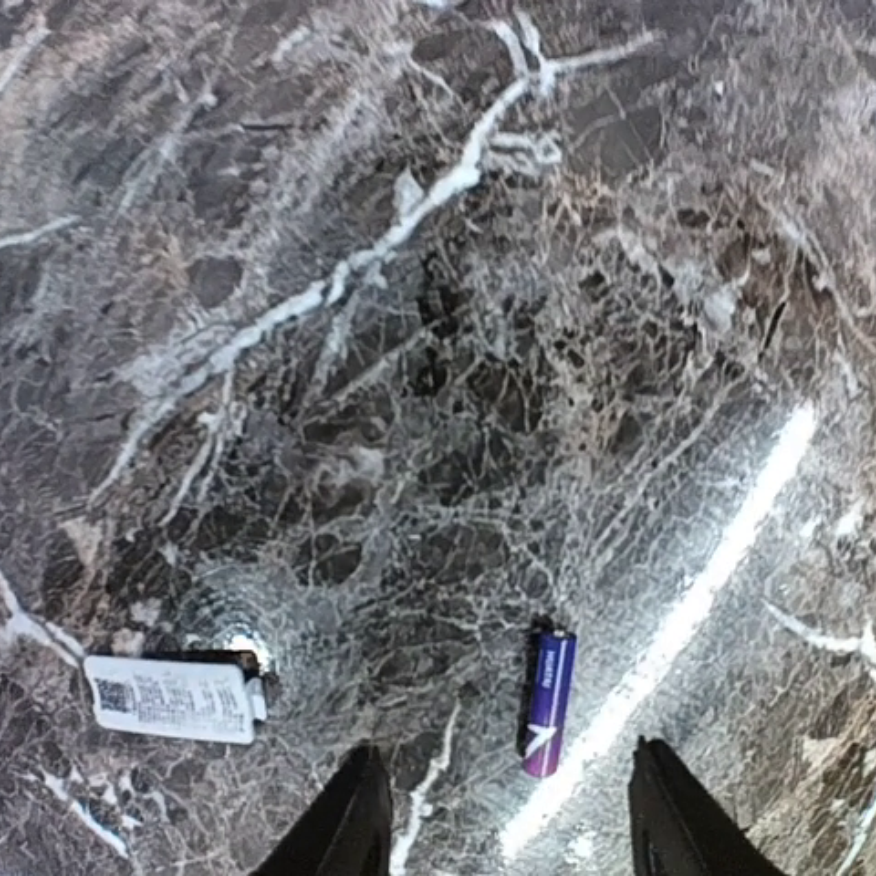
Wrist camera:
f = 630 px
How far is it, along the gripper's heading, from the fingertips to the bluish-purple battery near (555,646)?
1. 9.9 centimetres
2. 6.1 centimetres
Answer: 2
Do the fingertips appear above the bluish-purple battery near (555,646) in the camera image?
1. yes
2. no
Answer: 2
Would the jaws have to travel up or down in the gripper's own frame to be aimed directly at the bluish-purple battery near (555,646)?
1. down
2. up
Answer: 1
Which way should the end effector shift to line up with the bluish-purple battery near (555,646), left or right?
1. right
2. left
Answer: 1
